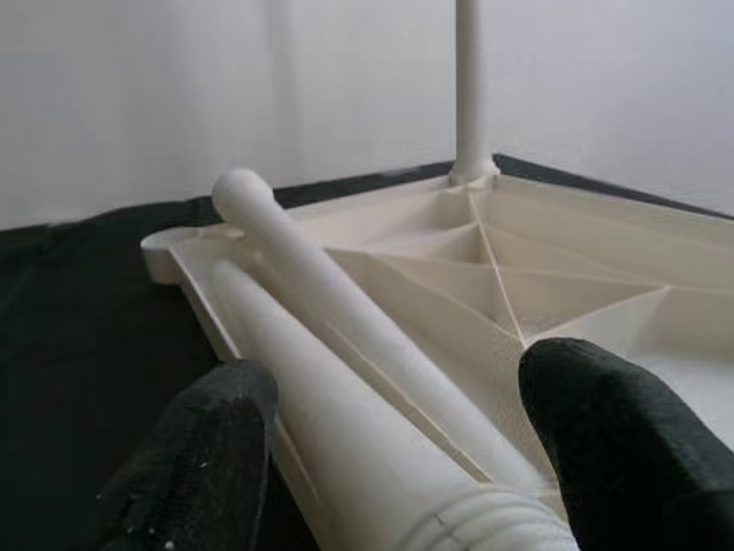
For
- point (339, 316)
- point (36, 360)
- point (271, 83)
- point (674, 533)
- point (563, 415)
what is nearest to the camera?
point (674, 533)

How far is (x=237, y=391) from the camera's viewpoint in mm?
85

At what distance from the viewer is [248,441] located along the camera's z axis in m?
0.082

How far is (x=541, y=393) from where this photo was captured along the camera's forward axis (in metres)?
0.091

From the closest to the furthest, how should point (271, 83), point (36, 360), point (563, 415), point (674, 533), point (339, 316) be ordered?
point (674, 533), point (563, 415), point (339, 316), point (36, 360), point (271, 83)

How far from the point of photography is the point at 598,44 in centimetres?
86.2

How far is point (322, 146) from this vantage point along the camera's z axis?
31.86 inches

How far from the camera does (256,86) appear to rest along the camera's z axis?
0.752m

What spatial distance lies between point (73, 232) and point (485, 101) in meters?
0.501

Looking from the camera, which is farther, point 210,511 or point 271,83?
point 271,83

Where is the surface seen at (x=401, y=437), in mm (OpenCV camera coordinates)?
(11, 51, 175)

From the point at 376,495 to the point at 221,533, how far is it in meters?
0.091

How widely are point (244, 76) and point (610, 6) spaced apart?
1.809 feet

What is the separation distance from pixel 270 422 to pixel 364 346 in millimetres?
155

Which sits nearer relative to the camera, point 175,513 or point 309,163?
point 175,513

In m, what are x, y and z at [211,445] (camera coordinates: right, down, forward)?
(-0.020, 0.022, 0.071)

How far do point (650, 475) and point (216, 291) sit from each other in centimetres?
32.4

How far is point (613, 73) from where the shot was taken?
885 millimetres

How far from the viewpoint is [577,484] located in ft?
0.256

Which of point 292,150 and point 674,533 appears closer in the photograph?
point 674,533

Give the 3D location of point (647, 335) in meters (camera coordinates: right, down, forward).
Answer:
(0.140, 0.030, 0.280)

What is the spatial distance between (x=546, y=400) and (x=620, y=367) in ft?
0.044

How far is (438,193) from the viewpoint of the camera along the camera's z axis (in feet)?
1.821
